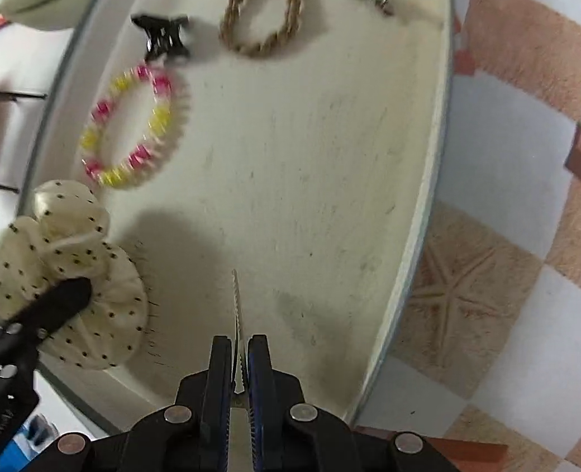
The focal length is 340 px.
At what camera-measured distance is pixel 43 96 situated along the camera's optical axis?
44.83 inches

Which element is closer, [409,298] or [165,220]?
[409,298]

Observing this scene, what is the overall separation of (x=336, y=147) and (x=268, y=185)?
3.2 centimetres

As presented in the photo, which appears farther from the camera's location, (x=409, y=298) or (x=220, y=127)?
(x=220, y=127)

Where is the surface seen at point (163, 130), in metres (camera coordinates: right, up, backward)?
(-0.063, 0.055, -0.161)

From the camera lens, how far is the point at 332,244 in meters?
0.14

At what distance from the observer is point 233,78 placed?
0.505 ft

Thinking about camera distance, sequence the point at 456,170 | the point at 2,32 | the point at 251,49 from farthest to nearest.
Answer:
the point at 2,32
the point at 251,49
the point at 456,170

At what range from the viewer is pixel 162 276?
6.20 inches

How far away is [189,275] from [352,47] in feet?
0.42

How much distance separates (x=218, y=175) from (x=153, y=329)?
0.271 ft

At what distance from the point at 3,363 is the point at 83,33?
0.20 meters

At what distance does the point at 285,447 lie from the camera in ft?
0.21

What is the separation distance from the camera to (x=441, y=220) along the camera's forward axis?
12.5 cm

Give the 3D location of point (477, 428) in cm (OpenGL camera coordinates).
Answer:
(8.1, -7.6, -11.1)

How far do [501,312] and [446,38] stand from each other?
0.10 m

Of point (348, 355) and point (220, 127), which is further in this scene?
point (220, 127)

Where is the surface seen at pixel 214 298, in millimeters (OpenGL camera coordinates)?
(-33, -27, -148)

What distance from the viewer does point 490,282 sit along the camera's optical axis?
0.12 meters

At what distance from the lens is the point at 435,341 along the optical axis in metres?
0.12

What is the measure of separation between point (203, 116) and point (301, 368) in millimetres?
124

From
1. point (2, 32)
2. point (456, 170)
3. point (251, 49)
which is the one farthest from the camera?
point (2, 32)

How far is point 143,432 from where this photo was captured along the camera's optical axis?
0.194ft
